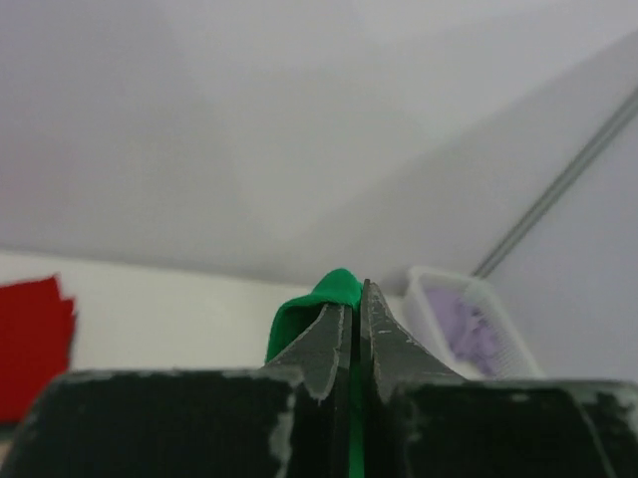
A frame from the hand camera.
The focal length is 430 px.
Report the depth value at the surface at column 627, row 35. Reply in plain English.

From the lens, the surface at column 627, row 35 is about 71.3 cm away.

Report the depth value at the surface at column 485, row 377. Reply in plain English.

From the lens, the surface at column 485, row 377 is about 96.1 cm away.

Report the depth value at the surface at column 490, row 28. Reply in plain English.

From the lens, the surface at column 490, row 28 is about 65.5 cm away.

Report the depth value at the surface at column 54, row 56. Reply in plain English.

From the lens, the surface at column 54, row 56 is about 56.6 cm away.

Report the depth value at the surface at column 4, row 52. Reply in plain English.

From the lens, the surface at column 4, row 52 is about 55.4 cm away.

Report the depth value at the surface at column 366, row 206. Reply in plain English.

From the lens, the surface at column 366, row 206 is about 85.4 cm away.

